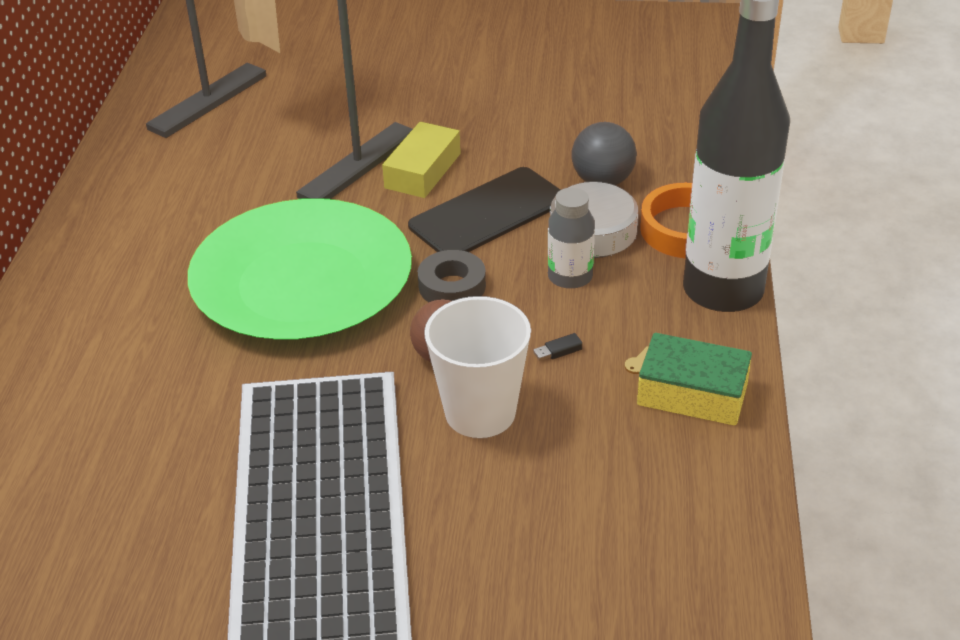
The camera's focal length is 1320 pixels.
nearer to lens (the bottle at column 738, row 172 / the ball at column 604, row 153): The bottle.
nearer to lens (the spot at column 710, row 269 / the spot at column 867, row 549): The spot at column 710, row 269.
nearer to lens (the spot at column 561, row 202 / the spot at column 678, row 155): The spot at column 561, row 202.
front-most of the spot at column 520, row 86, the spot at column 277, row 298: The spot at column 277, row 298.
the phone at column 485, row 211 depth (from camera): 1.33 m.
